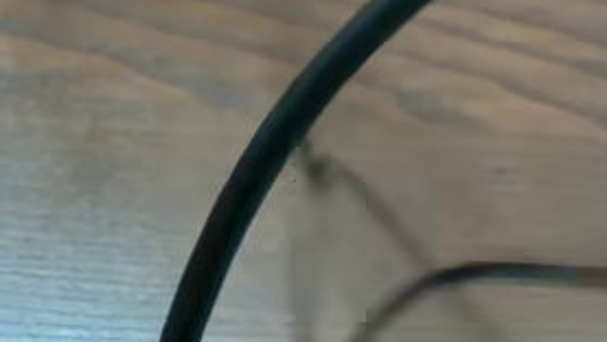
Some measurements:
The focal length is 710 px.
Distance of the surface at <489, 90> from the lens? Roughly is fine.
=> about 31 centimeters
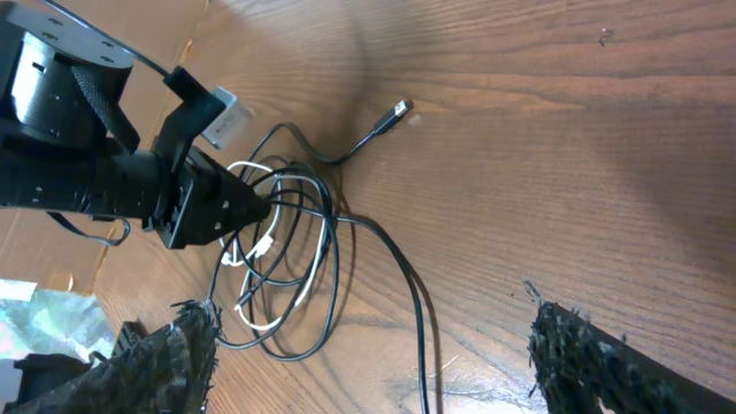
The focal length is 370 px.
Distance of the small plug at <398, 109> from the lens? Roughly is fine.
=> about 35 centimeters
